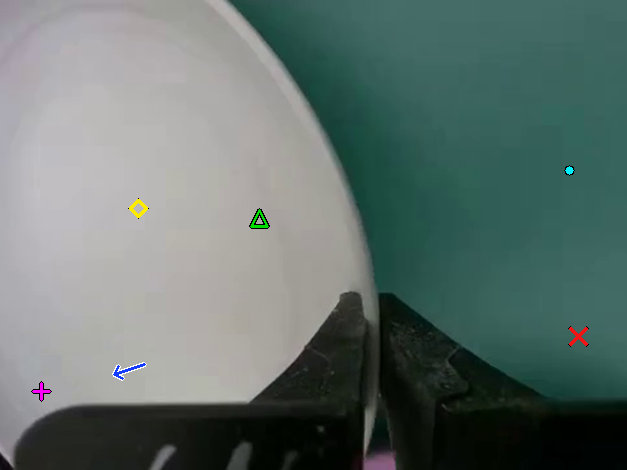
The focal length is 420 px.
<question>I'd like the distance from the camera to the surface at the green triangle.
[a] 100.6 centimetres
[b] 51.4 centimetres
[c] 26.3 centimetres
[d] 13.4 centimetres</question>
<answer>d</answer>
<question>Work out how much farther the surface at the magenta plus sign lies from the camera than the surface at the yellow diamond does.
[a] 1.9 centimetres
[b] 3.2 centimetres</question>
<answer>b</answer>
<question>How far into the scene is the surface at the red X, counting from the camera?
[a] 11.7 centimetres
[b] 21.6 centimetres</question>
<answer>a</answer>
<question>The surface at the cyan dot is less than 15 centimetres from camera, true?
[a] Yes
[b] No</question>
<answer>a</answer>
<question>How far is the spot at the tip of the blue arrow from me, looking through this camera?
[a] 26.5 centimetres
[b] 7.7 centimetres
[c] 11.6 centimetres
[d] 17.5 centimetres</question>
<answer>d</answer>
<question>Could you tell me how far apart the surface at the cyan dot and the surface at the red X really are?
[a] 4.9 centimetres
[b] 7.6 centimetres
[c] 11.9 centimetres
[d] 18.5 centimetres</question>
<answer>a</answer>
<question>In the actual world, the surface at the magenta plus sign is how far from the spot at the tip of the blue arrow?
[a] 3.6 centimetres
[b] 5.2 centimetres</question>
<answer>a</answer>
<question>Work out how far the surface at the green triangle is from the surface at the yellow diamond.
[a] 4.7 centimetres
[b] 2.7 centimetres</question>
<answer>a</answer>
